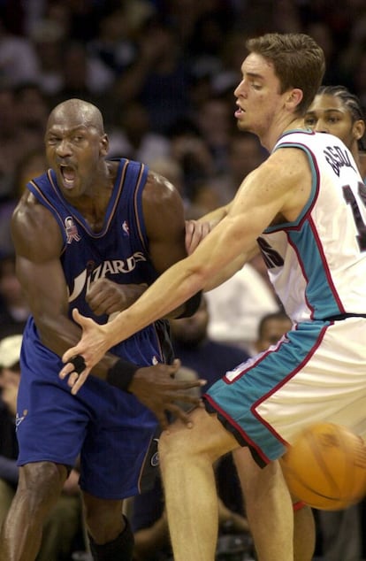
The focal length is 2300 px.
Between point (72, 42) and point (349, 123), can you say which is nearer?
point (349, 123)

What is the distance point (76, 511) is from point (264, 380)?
497 cm

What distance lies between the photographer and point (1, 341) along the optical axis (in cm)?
1503

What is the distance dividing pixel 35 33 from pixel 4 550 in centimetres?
1410

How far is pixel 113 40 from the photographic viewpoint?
24.0 meters

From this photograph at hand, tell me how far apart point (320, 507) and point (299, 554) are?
1195 mm

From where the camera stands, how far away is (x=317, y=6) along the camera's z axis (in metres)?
25.3

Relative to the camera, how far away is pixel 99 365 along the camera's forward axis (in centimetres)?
991

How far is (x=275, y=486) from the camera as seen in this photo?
9.75m

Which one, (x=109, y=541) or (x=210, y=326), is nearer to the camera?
(x=109, y=541)

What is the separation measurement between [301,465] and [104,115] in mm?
13552

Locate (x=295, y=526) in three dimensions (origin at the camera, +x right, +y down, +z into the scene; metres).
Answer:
(0.52, 1.12, 10.54)

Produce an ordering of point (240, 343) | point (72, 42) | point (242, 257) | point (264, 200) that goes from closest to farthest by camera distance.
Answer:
point (264, 200)
point (242, 257)
point (240, 343)
point (72, 42)

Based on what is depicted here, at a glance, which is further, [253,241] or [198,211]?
[198,211]

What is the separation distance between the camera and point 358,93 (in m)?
23.7

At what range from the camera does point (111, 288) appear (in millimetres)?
9969

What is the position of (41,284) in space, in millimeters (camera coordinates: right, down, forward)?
(-623, 17, 10086)

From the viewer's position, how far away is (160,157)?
824 inches

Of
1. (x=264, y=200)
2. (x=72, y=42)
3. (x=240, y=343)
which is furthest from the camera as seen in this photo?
(x=72, y=42)

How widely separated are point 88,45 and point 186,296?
14917 mm

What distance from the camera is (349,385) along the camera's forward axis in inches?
360

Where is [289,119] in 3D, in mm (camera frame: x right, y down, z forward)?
(454, -688, 9797)

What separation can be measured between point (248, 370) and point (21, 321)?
783 cm
